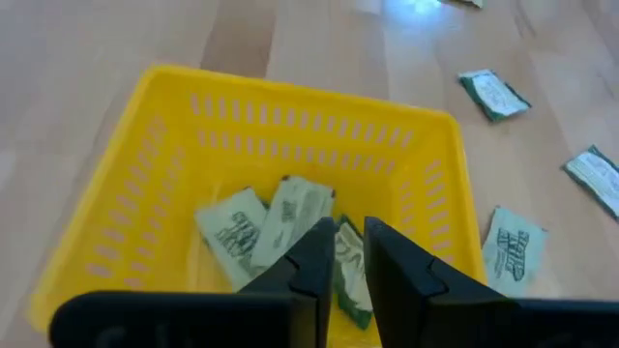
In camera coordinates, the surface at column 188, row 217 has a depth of 16.8 cm.
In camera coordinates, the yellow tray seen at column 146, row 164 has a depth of 14.2 cm.
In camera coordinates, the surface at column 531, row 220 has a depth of 20.2 cm.
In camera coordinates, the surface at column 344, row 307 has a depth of 15.6 cm.
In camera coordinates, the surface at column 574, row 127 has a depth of 25.0 cm.
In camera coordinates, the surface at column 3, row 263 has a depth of 14.9 cm.
